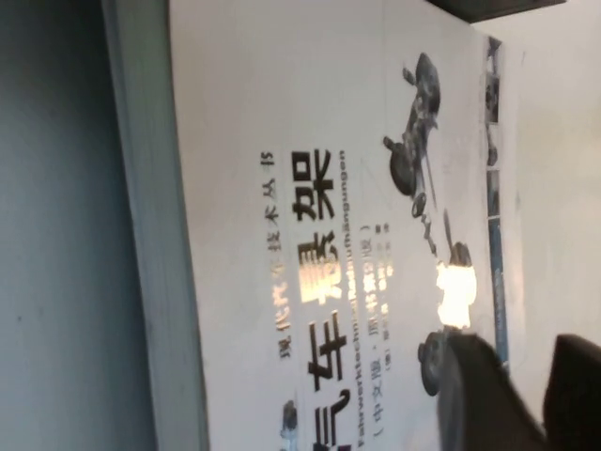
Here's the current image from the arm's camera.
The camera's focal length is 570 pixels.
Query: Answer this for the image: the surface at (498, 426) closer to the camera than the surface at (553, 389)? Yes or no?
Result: Yes.
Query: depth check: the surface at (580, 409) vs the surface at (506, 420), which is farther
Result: The surface at (580, 409).
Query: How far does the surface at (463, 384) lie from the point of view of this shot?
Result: 9.1 centimeters.
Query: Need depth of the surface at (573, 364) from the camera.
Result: 10.6 centimeters.
